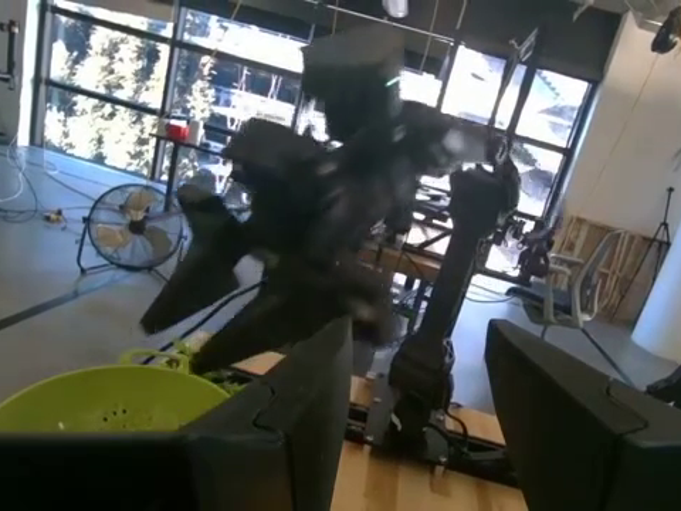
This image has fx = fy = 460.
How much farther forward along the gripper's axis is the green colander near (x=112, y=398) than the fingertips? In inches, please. 7.5
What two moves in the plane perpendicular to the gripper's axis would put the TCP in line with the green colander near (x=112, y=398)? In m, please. left by 0.217, down by 0.161
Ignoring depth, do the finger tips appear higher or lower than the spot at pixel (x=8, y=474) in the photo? higher
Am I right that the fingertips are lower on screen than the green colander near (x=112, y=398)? no
